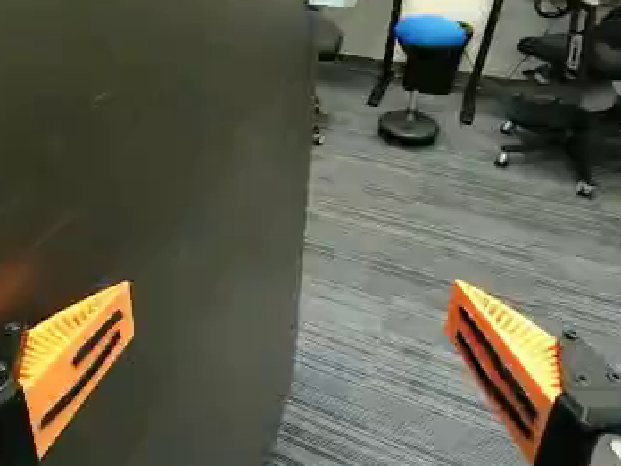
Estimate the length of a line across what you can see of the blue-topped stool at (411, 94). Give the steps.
Physical span: about 61.0 cm
Endpoints: (395, 142), (438, 17)
Span in the image = sqrt((438 - 395)^2 + (142 - 17)^2) = 132 px
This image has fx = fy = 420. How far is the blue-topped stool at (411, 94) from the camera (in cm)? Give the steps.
Distance = focal length * physical span / span in the image = 420 * 61.0 / 132 = 194.1 cm
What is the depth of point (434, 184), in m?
1.950
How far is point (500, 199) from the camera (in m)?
1.866
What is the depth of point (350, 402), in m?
1.113
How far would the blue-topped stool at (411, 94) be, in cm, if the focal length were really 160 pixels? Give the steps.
Distance = focal length * physical span / span in the image = 160 * 61.0 / 132 = 73.9 cm
